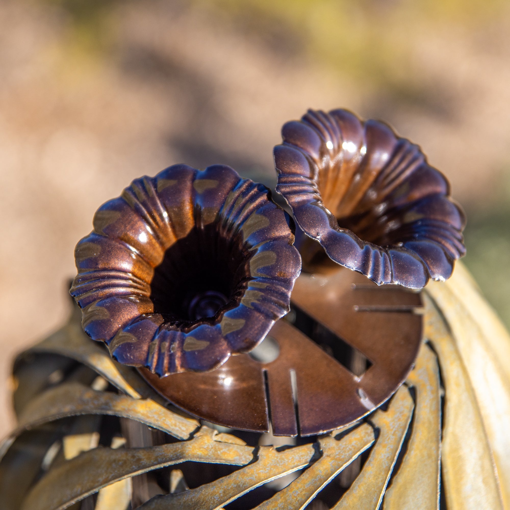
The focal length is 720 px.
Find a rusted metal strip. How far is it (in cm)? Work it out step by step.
Location: (100, 405)
Edges: (28, 404), (198, 423)
Span in pixels = √((198 - 28)² + (423 - 404)²) = 171 px
Physical span ≈ 5.7 cm
Distance from the camera = focal length × physical span / span in pixels = 720 × 5.7 / 171 = 24.0 cm
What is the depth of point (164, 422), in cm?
23.1
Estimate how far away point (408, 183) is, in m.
0.256
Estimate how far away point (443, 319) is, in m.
0.268
